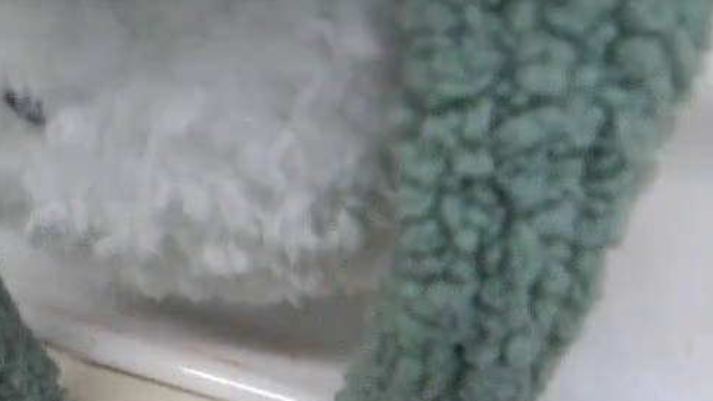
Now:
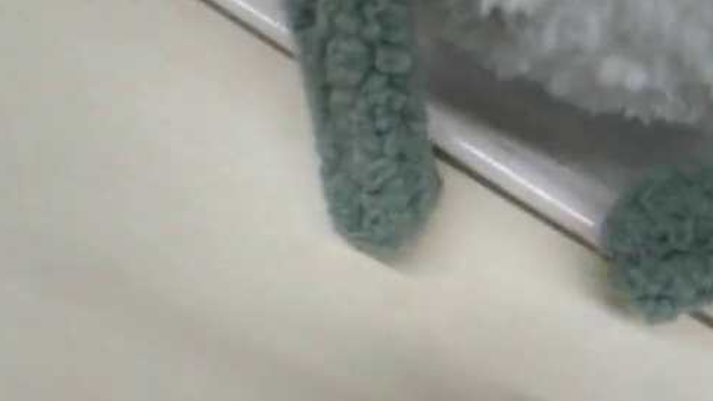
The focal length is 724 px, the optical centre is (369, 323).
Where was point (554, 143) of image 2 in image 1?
[289, 336]
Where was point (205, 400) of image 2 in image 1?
out of view
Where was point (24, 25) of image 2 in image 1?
out of view
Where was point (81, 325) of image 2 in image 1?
out of view
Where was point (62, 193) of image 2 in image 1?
out of view
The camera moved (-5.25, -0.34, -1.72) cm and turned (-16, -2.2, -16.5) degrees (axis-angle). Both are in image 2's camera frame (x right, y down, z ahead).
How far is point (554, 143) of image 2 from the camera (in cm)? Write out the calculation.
Match in image 1: (289, 336)
Lens distortion: small
Without the rotation = (289, 336) rotated by (16, 2.2, 16.5) degrees = (344, 112)
Parallax in x = 344 − 554 = -210 px
Pixels from centre = 344 − 369 = -25 px
Depth = (focal length × move right − pixels from centre × move ahead) ÷ parallax = (724 × (-5.25) − (-25) × (-1.72)) ÷ (-210) = (-3801 − 43) ÷ (-210) = -3844 ÷ (-210) = 18.3 cm
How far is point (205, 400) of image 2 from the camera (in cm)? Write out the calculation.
Match in image 1: out of view, so can't triangulate
Depth by eye ≈ 19.8 cm
